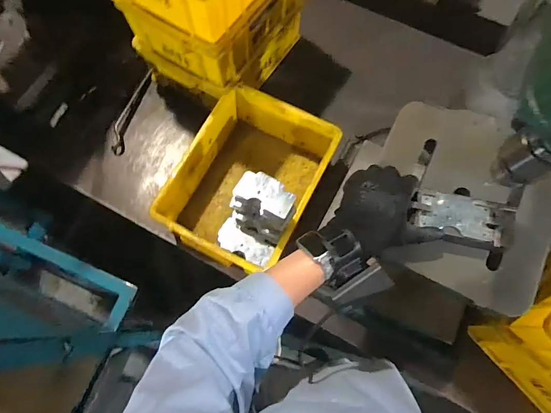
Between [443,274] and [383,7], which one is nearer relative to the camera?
[443,274]

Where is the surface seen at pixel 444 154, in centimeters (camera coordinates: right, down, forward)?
(24.8, -7.6, 53.5)

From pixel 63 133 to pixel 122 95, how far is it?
170mm

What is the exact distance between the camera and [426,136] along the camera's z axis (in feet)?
1.773

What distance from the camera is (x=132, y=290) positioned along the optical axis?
740 mm

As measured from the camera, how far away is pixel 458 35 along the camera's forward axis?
3.831 ft

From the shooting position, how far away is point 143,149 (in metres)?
0.834

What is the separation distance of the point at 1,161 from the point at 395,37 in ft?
5.319

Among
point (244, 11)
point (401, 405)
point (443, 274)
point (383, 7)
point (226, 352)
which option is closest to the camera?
point (226, 352)

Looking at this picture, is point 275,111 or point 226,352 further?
point 275,111

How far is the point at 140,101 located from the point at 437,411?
4.292ft

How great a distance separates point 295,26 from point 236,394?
82.7 centimetres

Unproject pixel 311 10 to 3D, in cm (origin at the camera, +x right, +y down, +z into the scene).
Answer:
(9.9, -54.8, 100.1)

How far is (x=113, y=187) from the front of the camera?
802 mm

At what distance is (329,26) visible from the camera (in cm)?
100.9

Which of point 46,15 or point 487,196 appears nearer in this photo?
point 487,196

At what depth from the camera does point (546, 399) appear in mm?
678

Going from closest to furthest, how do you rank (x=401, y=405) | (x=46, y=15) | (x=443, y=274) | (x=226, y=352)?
1. (x=226, y=352)
2. (x=401, y=405)
3. (x=443, y=274)
4. (x=46, y=15)

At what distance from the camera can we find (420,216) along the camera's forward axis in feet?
1.519

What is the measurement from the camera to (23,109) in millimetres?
802

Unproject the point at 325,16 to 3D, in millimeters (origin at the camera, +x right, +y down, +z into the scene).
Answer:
(138, -531, 1003)

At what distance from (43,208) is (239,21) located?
1.123m

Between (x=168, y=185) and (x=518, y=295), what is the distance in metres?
0.581
